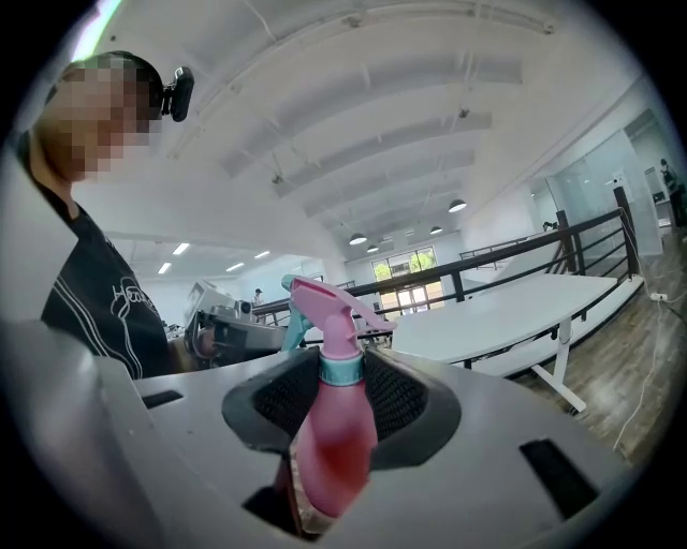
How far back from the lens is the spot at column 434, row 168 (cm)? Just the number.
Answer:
437.0
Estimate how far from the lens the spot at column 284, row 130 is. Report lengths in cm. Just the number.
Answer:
220.1
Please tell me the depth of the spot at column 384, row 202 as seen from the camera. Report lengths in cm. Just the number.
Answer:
593.9
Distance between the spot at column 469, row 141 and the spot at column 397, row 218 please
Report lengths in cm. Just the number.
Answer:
425.9
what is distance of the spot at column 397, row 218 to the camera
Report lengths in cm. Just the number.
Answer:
701.8
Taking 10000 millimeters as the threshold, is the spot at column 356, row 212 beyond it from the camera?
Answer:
No.
